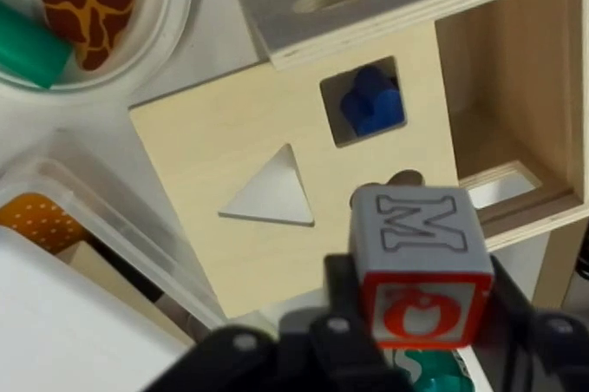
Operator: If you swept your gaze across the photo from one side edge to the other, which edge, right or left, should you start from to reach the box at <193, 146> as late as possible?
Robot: right
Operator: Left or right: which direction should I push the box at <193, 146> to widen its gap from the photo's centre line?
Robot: left
